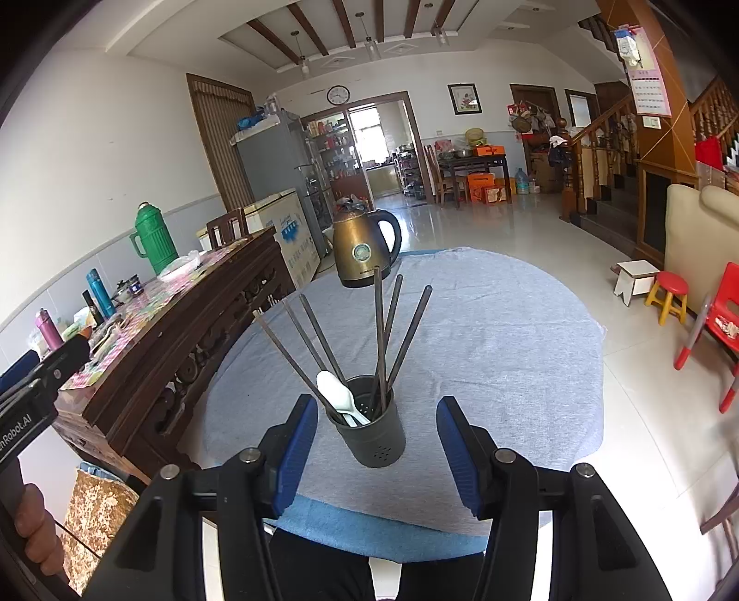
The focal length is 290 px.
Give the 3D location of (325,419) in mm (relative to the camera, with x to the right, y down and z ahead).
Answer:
(-76, 149, 432)

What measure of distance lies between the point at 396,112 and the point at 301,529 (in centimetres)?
511.5

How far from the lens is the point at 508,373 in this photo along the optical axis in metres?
0.412

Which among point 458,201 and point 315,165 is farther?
point 458,201

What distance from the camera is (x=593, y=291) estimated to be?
143.6cm

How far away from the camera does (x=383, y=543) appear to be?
249 mm

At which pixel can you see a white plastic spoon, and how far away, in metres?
[335,393], 0.323 metres

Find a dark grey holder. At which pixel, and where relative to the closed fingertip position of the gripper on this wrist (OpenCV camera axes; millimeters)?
(374, 437), offset (0, 90, 176)

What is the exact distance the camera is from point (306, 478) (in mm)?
342

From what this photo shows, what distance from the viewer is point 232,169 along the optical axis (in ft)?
7.902

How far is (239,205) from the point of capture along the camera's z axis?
252.7 centimetres

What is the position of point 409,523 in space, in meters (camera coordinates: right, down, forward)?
(0.041, 0.222, 0.263)

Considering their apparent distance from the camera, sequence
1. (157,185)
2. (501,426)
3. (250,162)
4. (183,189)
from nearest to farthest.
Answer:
1. (501,426)
2. (157,185)
3. (183,189)
4. (250,162)

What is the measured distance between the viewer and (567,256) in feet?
6.201

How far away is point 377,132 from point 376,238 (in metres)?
4.364

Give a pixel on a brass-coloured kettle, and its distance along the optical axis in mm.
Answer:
(363, 252), 762 mm

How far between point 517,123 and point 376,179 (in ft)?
8.946

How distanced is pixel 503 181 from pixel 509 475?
15.135ft

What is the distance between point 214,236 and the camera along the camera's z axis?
5.001ft

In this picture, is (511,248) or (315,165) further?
(315,165)

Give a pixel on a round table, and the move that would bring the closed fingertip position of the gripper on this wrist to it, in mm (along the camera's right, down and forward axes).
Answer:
[508, 370], offset (216, 35, 288)
